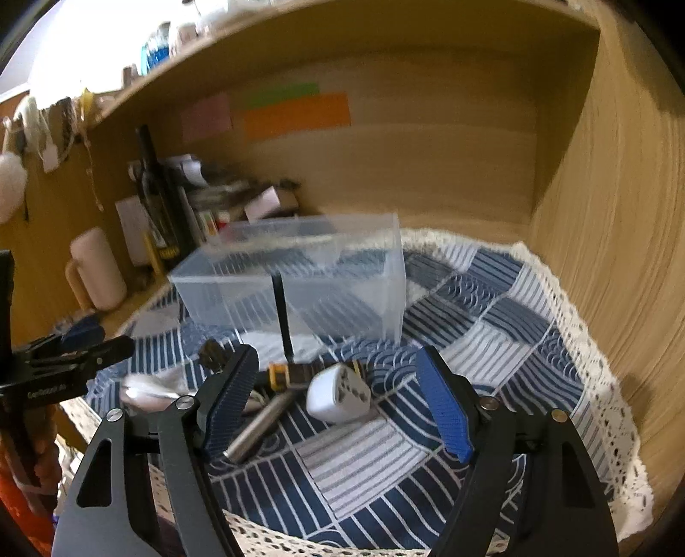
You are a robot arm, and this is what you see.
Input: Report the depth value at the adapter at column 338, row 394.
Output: 16.7 centimetres
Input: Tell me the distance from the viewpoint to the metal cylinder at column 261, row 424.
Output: 17.8 centimetres
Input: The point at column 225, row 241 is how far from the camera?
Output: 37.3 centimetres
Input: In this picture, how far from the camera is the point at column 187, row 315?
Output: 31.7 centimetres
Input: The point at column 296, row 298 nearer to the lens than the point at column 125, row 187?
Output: yes
